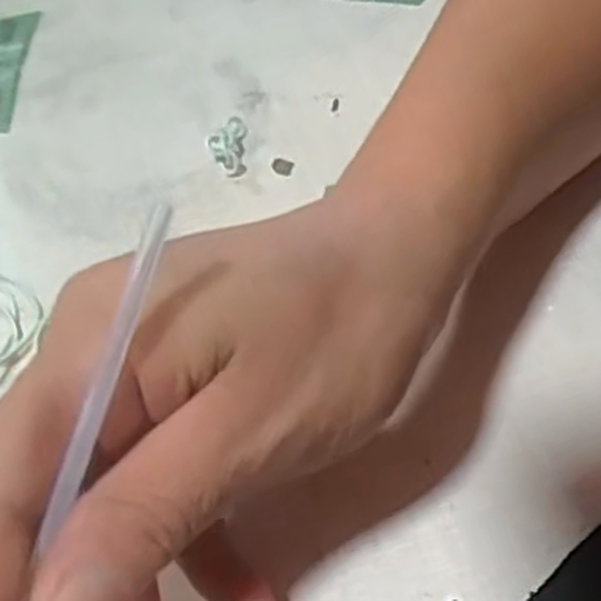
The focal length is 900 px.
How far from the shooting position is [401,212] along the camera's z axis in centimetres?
20.6

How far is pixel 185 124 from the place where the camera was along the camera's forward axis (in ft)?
1.148

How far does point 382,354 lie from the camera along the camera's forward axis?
0.190 metres

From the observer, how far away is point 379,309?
19.1 cm

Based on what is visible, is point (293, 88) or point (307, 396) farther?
point (293, 88)

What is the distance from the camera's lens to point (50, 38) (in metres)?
0.382

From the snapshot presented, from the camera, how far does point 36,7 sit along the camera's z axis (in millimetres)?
403

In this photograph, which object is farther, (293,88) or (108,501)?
(293,88)

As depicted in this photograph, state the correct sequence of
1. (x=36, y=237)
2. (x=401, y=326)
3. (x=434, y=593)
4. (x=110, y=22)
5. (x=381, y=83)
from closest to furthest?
(x=401, y=326)
(x=434, y=593)
(x=36, y=237)
(x=381, y=83)
(x=110, y=22)

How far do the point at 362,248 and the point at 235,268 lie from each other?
3.1cm

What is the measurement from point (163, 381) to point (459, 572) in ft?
0.337

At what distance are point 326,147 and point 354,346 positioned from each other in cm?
16.0

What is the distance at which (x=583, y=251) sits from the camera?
293mm

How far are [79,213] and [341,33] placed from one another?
0.441 ft

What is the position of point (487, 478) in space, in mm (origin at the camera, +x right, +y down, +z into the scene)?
(51, 48, 245)

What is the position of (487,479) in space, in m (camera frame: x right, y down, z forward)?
(0.051, 0.049, 0.245)

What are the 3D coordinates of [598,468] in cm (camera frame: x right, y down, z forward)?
(8.1, 4.6, 24.3)

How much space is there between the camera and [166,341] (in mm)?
171

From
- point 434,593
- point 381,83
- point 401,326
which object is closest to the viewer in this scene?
point 401,326

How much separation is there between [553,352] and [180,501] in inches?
5.47

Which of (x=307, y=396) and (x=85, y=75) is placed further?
(x=85, y=75)

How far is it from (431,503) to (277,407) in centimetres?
8.3

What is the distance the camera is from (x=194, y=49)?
374 millimetres
